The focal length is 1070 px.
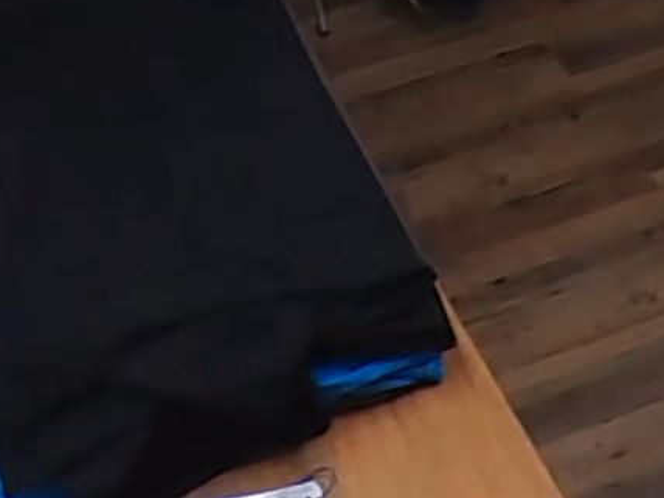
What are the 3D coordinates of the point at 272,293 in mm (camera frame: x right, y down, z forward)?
(-42, 32, 769)

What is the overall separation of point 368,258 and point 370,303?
0.135 feet

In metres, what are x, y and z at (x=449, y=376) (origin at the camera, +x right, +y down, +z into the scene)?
(0.094, 0.102, 0.846)

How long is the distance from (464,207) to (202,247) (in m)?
1.238

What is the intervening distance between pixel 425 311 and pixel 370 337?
1.90 inches

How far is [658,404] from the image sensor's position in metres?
1.697

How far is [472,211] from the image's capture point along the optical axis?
79.49 inches

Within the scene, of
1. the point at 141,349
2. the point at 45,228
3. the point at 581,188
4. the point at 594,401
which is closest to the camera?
the point at 141,349

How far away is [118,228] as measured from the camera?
0.871 metres

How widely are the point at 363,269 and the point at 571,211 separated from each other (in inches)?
50.72

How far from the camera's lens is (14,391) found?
737 millimetres

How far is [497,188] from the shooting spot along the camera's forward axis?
205.4 cm

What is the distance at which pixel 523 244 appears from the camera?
194.0cm

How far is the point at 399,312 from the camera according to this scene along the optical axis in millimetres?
793

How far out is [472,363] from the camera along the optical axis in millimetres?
856

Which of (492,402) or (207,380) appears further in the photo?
(492,402)

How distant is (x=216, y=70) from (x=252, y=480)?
37.8 centimetres

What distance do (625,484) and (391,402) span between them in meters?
0.897

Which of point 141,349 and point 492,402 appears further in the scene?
point 492,402

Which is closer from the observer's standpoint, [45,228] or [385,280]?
[385,280]

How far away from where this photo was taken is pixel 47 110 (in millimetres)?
988

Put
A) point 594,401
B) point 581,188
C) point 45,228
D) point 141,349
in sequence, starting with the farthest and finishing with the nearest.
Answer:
point 581,188 > point 594,401 > point 45,228 > point 141,349

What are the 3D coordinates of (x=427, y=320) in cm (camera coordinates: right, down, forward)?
(7.3, 5.4, 80.7)
